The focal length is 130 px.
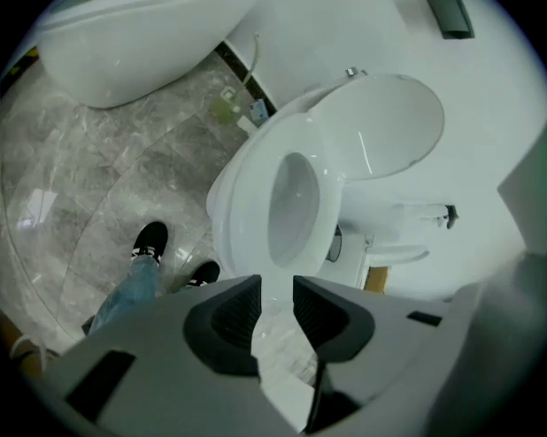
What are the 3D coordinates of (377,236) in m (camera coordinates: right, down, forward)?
(1.092, 0.200, 1.184)

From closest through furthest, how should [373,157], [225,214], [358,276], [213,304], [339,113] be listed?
[213,304] < [225,214] < [339,113] < [373,157] < [358,276]

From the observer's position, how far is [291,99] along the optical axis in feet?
1.893

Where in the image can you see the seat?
[260,166]

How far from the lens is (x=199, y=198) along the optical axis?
521 mm

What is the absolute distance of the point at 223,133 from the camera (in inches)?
22.06

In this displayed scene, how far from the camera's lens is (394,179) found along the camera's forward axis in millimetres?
643

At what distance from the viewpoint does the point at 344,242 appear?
104.2 centimetres

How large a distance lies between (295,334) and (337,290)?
1.497 metres

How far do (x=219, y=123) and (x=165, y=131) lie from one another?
0.824ft

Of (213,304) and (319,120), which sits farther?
(319,120)

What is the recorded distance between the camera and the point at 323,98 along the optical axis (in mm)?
284

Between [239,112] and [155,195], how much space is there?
0.595 meters

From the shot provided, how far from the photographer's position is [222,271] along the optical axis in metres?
0.596

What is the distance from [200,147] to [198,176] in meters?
0.133

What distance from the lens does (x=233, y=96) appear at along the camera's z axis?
1.514ft

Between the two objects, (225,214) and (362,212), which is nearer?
(225,214)

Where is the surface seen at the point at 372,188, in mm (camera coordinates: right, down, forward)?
(697, -206, 797)
